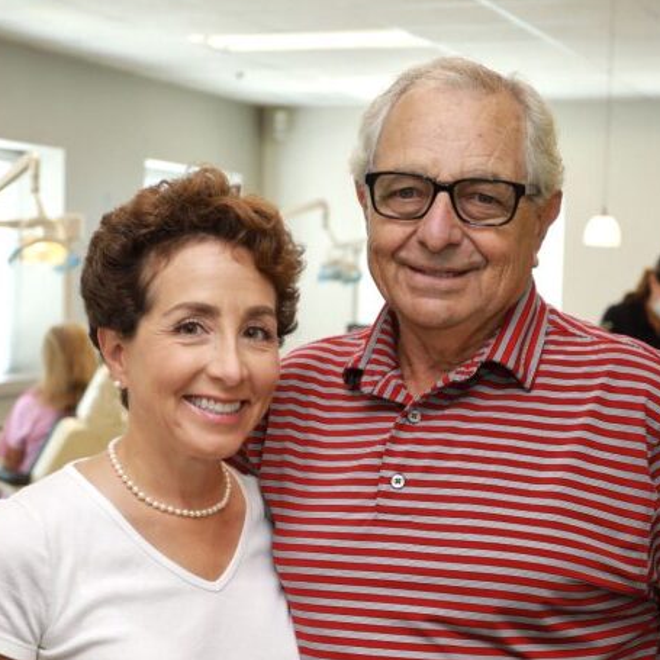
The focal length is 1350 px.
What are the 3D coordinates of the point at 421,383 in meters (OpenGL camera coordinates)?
(0.10, -0.06, -1.55)

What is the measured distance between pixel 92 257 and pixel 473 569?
0.52 meters

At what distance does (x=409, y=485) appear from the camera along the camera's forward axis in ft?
4.74

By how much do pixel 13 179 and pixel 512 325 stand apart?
307cm

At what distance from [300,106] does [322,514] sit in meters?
9.58

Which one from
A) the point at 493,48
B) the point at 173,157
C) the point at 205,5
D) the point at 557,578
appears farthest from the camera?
the point at 173,157

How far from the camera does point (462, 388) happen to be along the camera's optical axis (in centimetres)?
150

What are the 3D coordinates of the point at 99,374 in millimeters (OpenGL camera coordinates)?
(-832, -162, -4820)

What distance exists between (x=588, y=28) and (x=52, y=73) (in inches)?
123

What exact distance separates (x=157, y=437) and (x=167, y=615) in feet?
0.63

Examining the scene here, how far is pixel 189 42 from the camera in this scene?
295 inches

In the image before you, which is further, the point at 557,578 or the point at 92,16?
the point at 92,16

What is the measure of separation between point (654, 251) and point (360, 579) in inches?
348

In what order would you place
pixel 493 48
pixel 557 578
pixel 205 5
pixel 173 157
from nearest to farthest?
pixel 557 578 < pixel 205 5 < pixel 493 48 < pixel 173 157

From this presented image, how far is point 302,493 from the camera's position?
5.01 feet

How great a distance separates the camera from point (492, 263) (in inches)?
59.4

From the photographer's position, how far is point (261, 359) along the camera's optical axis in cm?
143

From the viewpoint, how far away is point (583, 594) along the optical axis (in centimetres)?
139

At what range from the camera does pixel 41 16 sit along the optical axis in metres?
6.69

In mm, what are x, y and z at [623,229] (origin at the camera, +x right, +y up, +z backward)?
(2135, 727, -9970)

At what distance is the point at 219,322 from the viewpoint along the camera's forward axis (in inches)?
55.2

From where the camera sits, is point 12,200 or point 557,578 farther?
point 12,200

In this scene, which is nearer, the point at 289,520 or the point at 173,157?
the point at 289,520
